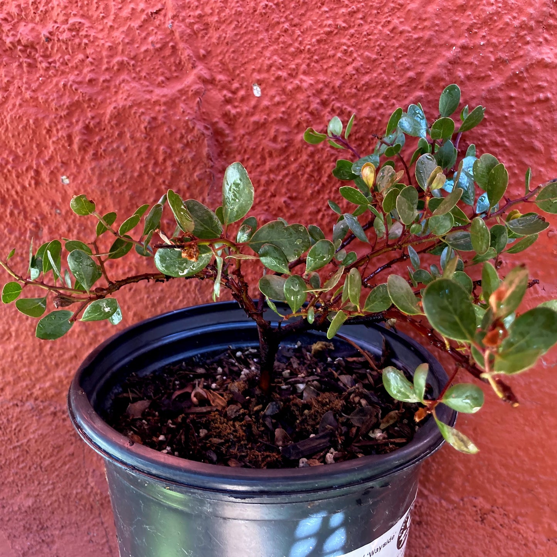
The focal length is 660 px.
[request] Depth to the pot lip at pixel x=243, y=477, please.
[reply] 10.7 inches
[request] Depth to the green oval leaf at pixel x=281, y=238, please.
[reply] 10.3 inches
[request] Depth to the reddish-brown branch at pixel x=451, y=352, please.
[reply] 9.7 inches
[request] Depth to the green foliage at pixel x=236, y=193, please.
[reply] 9.7 inches
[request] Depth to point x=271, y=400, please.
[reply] 14.8 inches
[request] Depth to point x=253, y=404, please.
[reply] 14.6 inches
